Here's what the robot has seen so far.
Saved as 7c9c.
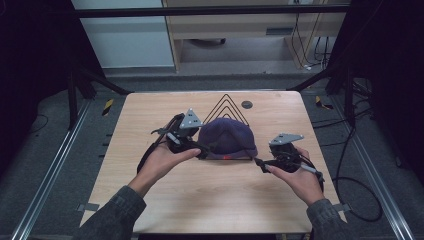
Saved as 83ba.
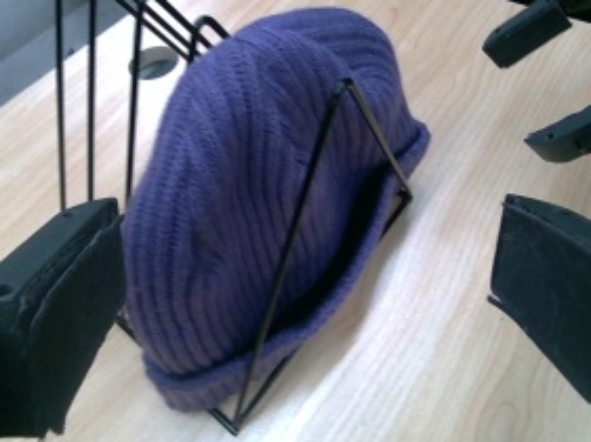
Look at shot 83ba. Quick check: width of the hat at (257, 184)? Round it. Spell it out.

nineteen centimetres

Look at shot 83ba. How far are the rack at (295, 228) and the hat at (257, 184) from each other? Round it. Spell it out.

two centimetres

